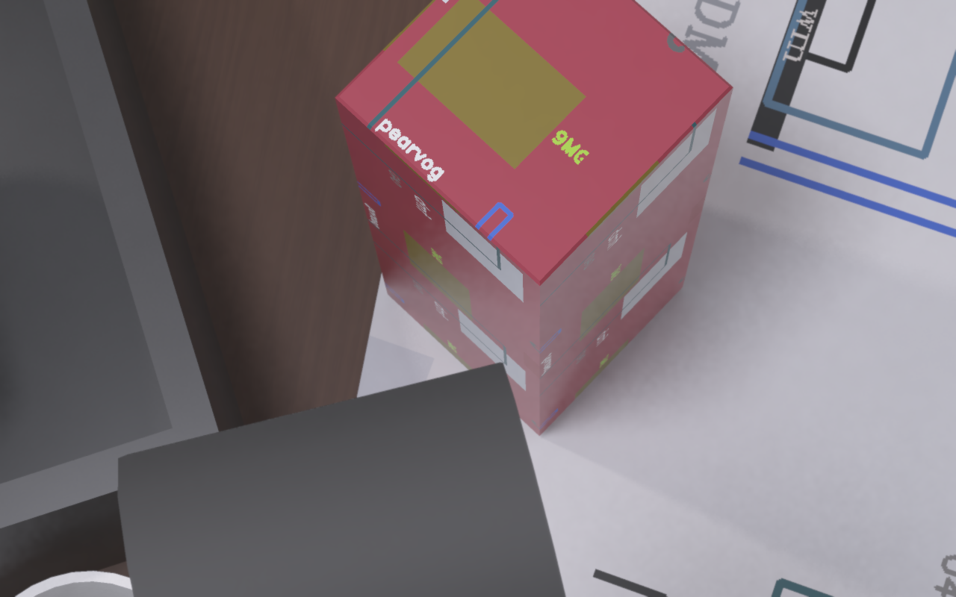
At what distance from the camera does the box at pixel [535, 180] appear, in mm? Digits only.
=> 596
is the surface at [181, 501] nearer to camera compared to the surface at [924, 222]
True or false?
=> True.
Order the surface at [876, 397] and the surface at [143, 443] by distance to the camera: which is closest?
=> surface at [143, 443]
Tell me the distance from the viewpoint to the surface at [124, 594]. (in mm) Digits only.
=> 714
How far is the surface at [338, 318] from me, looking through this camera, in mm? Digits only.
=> 813
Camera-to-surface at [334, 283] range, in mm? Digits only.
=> 816
